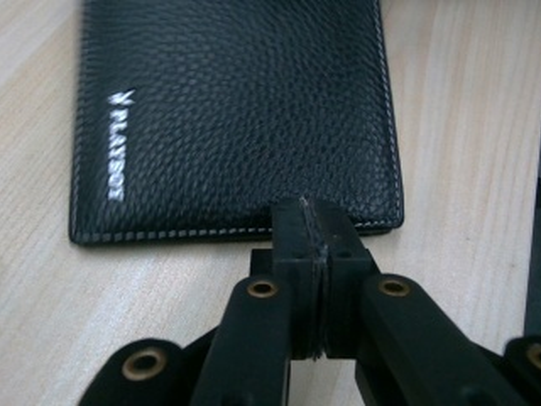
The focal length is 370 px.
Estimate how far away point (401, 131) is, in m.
0.14
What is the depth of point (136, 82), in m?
0.12
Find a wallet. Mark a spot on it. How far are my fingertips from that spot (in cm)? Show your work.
Where the fingertips would meet: at (306, 227), depth ≈ 11.4 cm
Wallet: at (237, 120), depth ≈ 11.9 cm
Ahead = object depth - fingertip depth = 11.9 - 11.4 = 0.5 cm
Right of the fingertips ≈ -2.2 cm
Down from the fingertips ≈ -3.4 cm
Total distance = √(ahead² + right² + down²) = √(0.5² + (-2.2)² + (-3.4)²) = 4.1 cm
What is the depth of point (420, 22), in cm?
16.7
